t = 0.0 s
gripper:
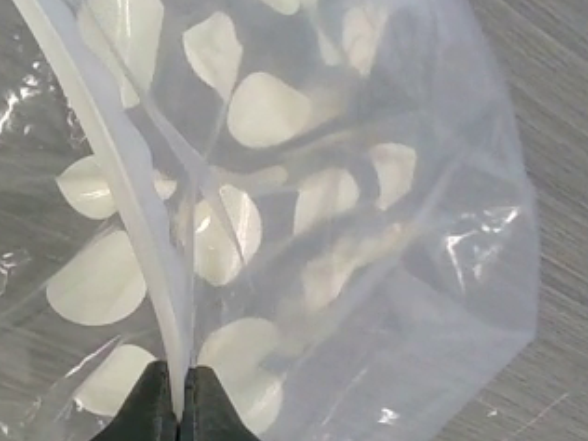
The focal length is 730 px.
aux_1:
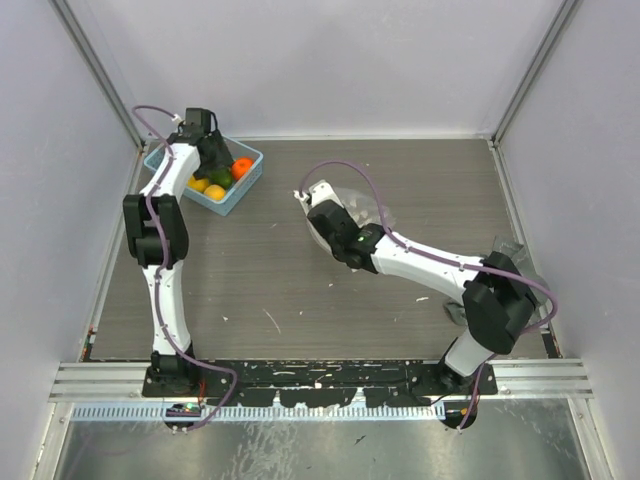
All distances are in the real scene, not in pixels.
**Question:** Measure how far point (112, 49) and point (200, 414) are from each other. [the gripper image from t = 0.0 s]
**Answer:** Around 7.5 in

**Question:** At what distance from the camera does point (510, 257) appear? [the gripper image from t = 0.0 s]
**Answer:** Around 13.8 in

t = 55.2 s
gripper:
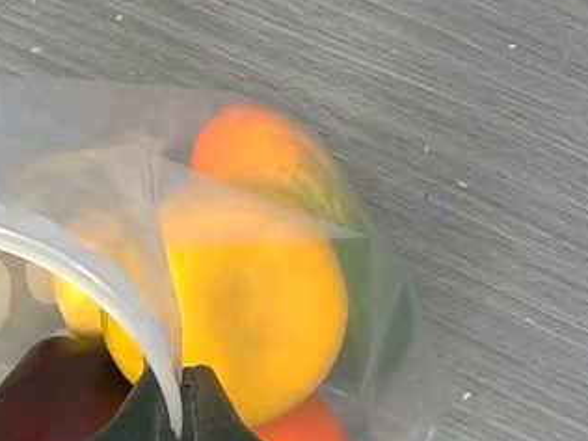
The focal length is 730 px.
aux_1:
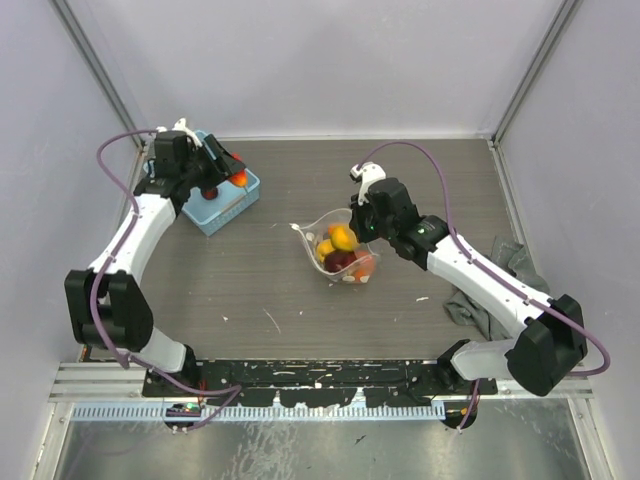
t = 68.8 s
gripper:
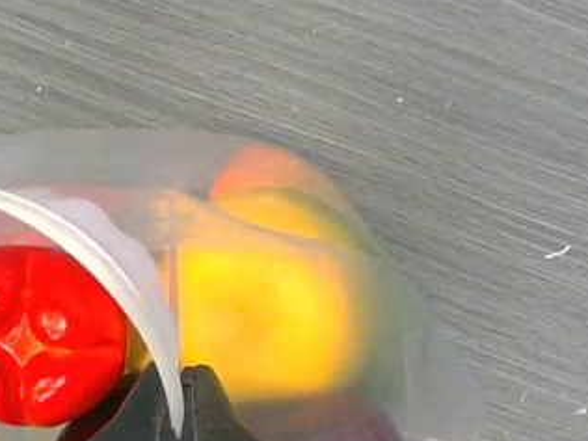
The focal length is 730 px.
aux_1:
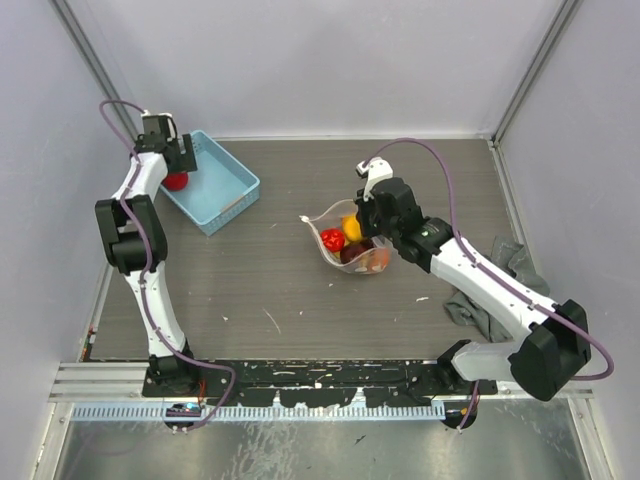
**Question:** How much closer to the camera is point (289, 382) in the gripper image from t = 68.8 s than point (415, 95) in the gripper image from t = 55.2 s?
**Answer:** 4.0 in

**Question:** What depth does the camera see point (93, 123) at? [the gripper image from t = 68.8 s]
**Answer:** Around 13.9 in

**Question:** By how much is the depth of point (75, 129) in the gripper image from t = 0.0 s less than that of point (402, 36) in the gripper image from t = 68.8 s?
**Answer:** 4.9 in

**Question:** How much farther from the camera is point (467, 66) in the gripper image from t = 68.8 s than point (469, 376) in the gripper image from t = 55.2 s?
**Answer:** 2.1 in

